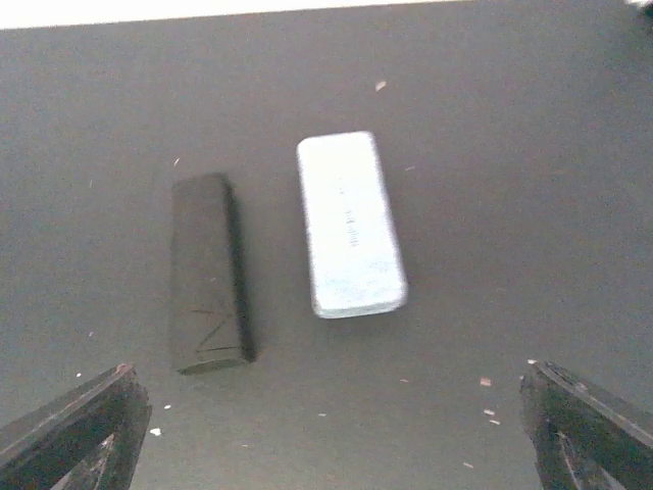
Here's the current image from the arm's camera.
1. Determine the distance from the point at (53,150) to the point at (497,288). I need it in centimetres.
Around 45.2 cm.
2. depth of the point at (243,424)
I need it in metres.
Around 0.290 m.
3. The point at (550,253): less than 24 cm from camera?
no
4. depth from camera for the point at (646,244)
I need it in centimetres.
About 33.4 cm from the camera.
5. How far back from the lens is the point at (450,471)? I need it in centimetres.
Around 27.0 cm.
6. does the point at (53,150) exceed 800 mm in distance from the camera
no
